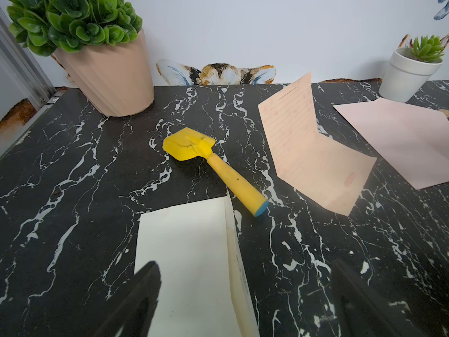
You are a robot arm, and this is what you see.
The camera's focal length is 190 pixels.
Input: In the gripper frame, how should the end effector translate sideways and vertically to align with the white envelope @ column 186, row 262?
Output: You'd move 6 centimetres left and 9 centimetres down.
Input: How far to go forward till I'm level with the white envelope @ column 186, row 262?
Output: About 7 centimetres along the axis.
